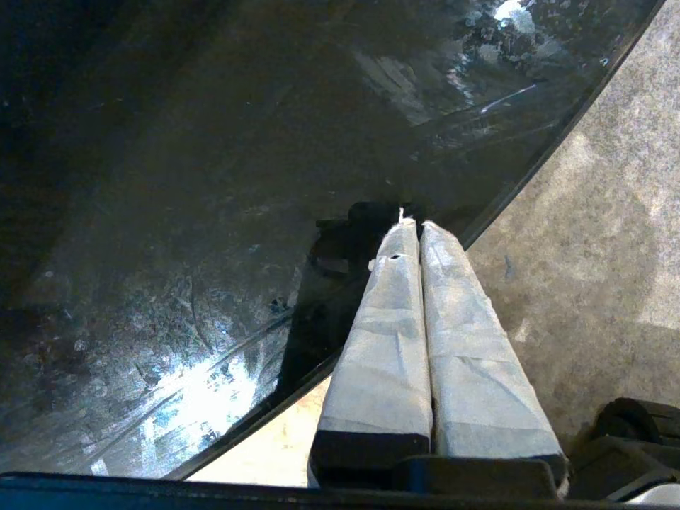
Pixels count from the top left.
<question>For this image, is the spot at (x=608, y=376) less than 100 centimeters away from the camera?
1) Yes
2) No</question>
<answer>1</answer>
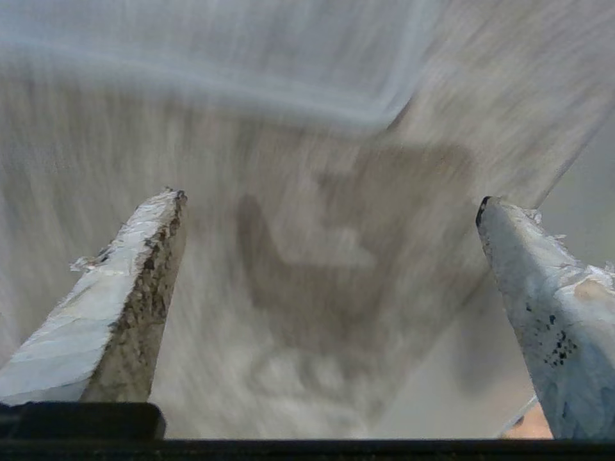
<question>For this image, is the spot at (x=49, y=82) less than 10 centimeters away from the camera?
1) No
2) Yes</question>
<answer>1</answer>
